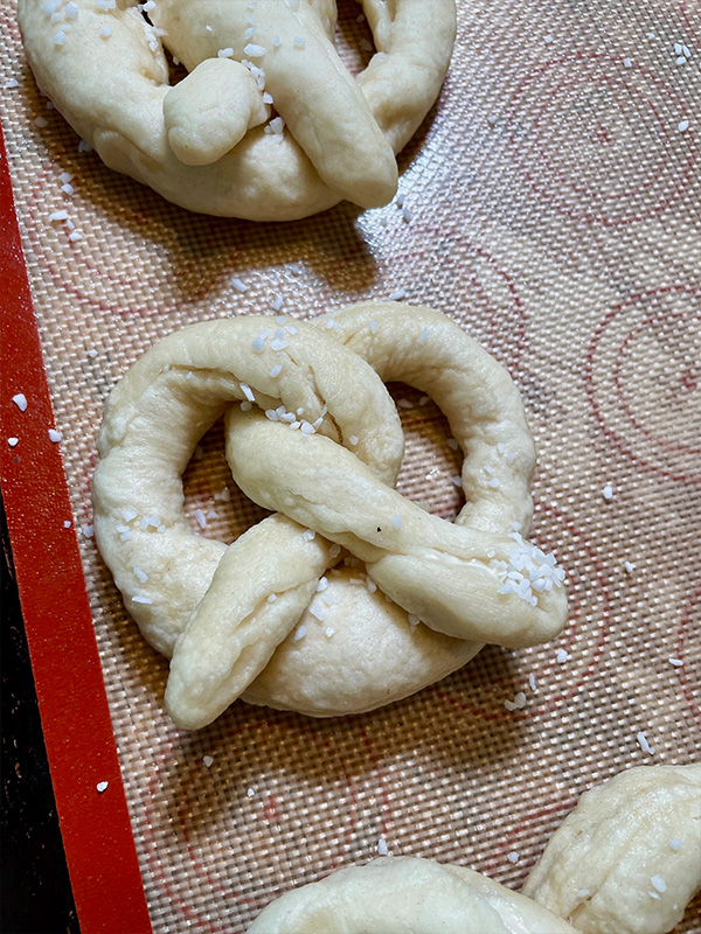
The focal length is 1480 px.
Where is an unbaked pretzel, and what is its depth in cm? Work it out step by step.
Position in the image: (328, 492)
Endpoints: (97, 474), (553, 558)
Apparent size = √((553 - 97)² + (558 - 474)²) = 464 px
Physical size ≈ 11.0 cm
Distance = focal length · physical size / apparent size = 1480 · 11.0 / 464 = 35.1 cm
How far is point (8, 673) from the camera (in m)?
0.361
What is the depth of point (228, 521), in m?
0.371
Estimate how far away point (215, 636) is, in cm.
33.2
